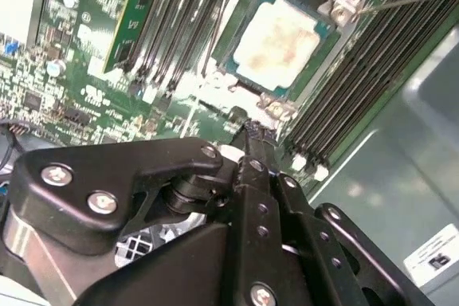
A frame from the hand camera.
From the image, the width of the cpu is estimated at four centimetres.
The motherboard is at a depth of twenty-two centimetres.
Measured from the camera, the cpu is nineteen centimetres away.
